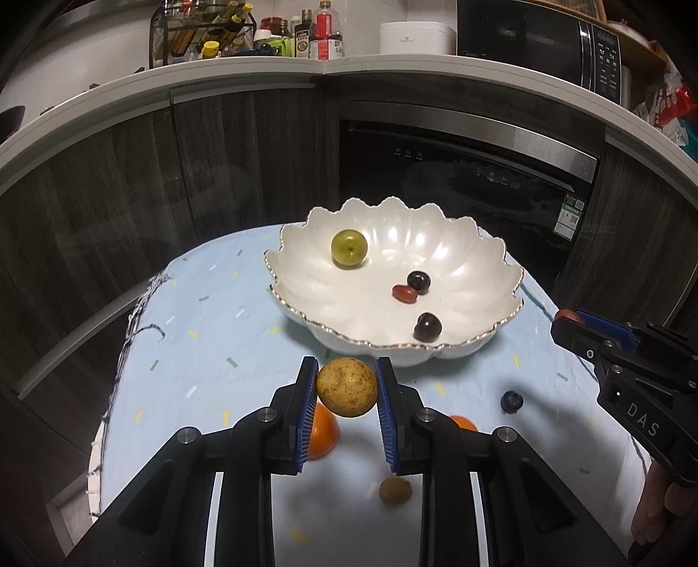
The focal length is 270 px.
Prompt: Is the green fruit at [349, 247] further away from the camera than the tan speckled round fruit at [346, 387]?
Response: Yes

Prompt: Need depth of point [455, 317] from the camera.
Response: Estimated at 28 cm.

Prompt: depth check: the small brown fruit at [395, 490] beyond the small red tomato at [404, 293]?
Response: No

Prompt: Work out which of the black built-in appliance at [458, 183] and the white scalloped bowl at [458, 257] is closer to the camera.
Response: The white scalloped bowl is nearer the lens.

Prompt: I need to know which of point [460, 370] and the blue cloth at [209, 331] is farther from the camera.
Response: The blue cloth at [209, 331] is more distant.

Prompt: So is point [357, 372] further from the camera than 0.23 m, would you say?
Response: No

